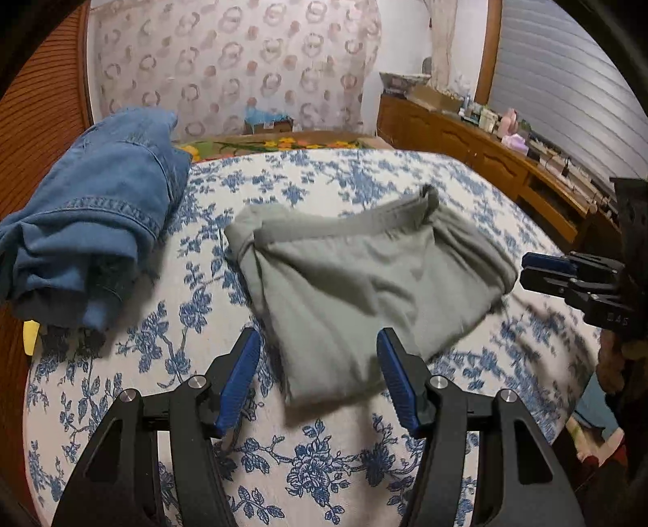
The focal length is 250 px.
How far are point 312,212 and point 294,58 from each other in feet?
6.401

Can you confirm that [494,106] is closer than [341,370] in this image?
No

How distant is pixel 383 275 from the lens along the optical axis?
15.7 centimetres

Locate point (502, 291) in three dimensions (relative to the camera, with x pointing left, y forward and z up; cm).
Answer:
(-15.1, 17.3, -2.2)

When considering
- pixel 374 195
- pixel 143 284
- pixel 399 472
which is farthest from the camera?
pixel 374 195

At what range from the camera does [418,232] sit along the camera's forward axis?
20.2 cm

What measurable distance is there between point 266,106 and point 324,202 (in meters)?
1.872

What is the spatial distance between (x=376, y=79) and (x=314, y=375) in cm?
239.3

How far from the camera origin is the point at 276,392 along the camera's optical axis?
0.124 metres

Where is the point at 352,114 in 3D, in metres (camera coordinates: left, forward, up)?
(-0.248, 1.902, 1.292)

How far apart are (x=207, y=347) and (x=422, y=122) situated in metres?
1.961

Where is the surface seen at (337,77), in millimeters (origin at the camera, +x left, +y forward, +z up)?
(-115, 1641, 1518)

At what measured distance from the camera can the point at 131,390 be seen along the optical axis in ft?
0.190

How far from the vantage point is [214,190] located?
0.267 meters

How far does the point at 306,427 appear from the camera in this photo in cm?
11.1

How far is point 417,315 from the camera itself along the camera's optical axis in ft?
0.493

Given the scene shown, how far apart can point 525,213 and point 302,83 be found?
180.4 centimetres

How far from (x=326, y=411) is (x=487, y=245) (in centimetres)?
18.4

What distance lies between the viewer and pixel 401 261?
174 mm

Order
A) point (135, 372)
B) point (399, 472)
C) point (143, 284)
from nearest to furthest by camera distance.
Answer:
point (399, 472)
point (135, 372)
point (143, 284)

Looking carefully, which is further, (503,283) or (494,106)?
(494,106)

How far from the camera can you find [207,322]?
150 millimetres

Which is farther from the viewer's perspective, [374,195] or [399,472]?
[374,195]
